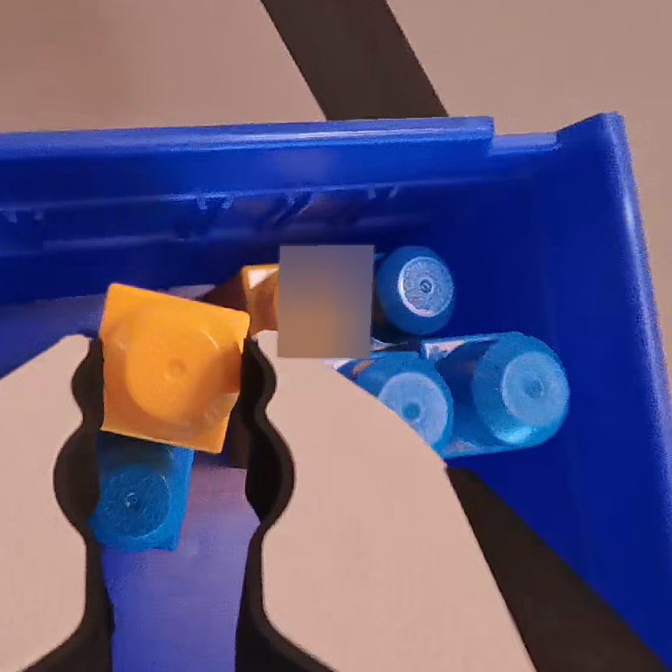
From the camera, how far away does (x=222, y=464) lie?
0.24 meters

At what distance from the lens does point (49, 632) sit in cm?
6.4

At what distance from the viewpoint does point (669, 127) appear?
350 millimetres

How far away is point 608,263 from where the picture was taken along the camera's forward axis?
0.20 metres

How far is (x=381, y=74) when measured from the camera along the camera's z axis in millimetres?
294
